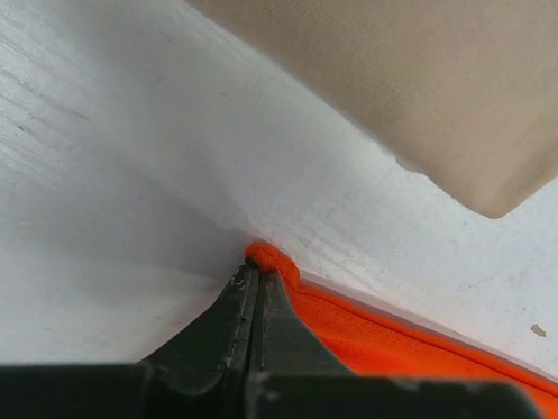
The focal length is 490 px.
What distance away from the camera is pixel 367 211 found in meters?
0.152

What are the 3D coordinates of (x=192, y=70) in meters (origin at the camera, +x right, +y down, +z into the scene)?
(-0.021, -0.034, 0.118)

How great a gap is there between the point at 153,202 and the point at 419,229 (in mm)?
86

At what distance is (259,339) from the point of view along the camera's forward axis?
3.50 inches

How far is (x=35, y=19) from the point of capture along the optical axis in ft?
0.343

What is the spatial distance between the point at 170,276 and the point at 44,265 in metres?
0.035

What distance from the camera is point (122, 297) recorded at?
0.144m

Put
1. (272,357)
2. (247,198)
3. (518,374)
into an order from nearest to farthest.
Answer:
(272,357), (247,198), (518,374)

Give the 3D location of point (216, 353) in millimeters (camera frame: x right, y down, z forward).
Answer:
(-11, 25, 82)

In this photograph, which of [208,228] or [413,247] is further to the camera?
[413,247]

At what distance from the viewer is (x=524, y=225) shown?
0.564 feet

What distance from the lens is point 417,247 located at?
16.4 centimetres

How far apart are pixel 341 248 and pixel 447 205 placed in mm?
37

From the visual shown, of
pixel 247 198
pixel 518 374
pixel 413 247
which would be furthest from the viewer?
pixel 518 374

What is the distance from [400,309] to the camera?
177 millimetres

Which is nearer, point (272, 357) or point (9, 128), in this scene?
point (272, 357)

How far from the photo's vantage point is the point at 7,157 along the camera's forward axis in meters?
0.117

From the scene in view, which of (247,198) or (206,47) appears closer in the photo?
(206,47)

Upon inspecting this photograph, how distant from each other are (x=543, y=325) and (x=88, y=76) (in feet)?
0.652

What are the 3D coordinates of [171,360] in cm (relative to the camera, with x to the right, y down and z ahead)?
(-1.8, 2.5, 7.8)

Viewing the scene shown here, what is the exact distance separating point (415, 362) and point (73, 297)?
12.6cm

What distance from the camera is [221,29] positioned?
11.6 centimetres

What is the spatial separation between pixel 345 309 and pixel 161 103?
93 millimetres
